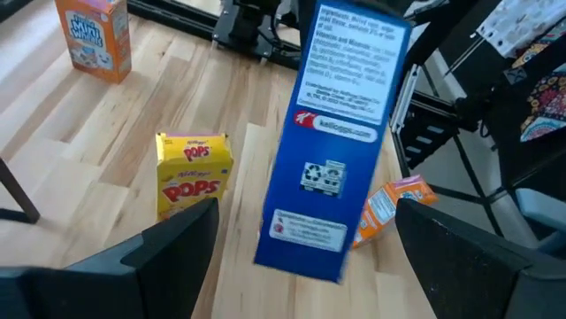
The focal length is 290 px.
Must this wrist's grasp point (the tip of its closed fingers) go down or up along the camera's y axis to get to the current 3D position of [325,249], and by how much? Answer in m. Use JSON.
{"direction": "down", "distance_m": 0.021}

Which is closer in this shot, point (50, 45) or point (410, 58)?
point (50, 45)

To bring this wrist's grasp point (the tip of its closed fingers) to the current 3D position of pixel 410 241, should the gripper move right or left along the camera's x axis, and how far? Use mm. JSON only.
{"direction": "right", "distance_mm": 32}

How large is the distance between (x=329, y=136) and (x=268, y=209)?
4.2 cm

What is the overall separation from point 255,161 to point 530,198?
79.4cm

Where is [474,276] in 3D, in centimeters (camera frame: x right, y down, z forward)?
(4.6, 2.8, 6.8)

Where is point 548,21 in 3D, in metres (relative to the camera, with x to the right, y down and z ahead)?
(2.137, -1.133, 2.303)

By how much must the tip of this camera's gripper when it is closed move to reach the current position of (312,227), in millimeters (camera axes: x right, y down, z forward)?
(2, 10, 20)

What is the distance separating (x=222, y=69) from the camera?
0.568 m

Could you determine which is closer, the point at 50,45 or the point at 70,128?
the point at 70,128

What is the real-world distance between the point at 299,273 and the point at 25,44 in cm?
56.0

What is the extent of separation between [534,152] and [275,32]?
7.856 ft

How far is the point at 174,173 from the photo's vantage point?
0.922ft

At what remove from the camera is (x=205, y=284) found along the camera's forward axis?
13.02 inches

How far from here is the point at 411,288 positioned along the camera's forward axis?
1.391 ft

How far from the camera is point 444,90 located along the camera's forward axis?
3067 millimetres

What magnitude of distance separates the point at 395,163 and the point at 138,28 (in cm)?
57.6

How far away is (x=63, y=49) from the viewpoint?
459mm

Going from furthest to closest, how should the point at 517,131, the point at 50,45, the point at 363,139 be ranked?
the point at 517,131
the point at 50,45
the point at 363,139

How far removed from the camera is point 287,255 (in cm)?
13.1

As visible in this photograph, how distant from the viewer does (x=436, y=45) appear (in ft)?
1.937

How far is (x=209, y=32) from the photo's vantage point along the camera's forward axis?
598 millimetres

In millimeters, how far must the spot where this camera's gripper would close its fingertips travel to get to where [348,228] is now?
29

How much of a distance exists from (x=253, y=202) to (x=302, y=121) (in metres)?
0.307

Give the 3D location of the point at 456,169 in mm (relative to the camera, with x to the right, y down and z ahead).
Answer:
(1379, 62, 2281)

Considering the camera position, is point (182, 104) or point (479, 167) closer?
point (182, 104)

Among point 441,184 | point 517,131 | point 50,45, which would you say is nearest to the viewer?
point 50,45
